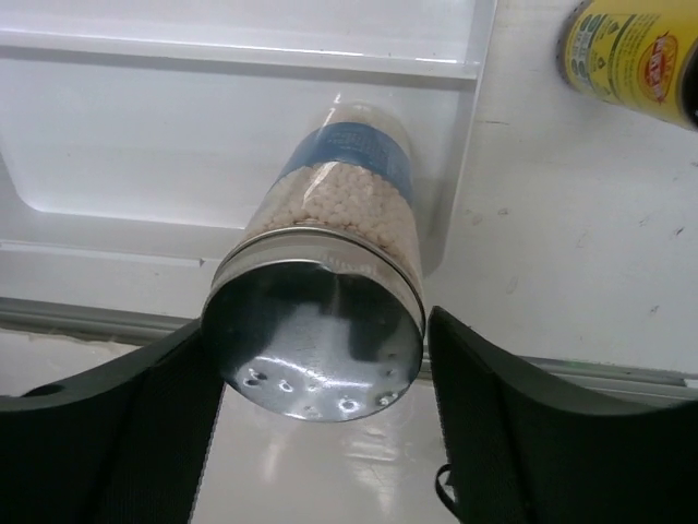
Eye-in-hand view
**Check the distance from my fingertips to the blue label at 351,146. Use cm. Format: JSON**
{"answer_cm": 6.2}

